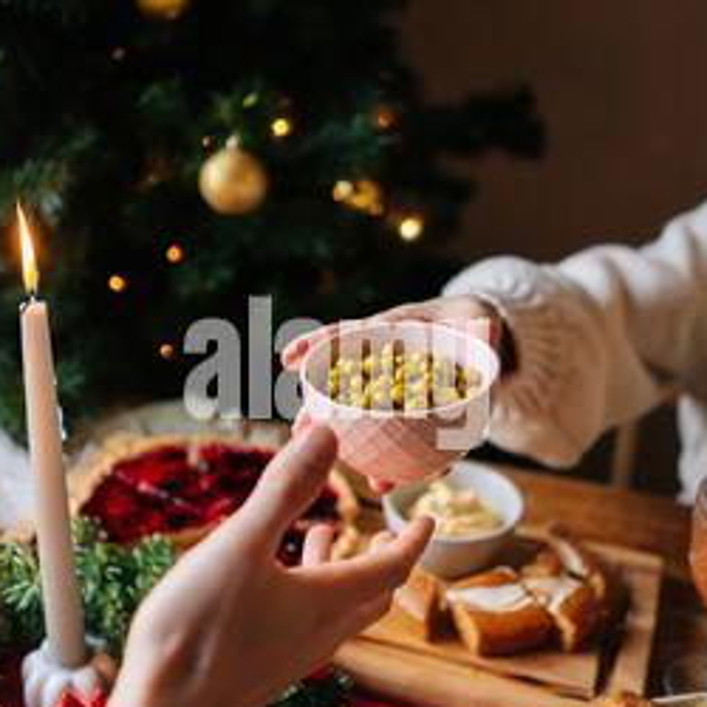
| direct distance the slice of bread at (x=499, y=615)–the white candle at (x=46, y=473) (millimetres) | 322 |
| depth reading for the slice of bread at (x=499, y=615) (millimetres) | 1042 |
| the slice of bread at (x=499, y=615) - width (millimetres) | 70 |
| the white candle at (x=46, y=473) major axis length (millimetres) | 252 |
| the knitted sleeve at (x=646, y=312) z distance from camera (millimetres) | 1263 |
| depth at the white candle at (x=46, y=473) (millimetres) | 884 |
